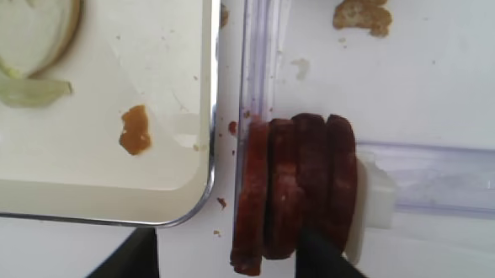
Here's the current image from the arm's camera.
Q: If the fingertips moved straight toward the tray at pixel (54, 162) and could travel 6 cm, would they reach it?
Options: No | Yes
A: No
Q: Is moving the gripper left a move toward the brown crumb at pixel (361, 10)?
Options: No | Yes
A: No
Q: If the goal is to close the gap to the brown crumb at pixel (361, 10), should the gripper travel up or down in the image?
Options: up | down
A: up
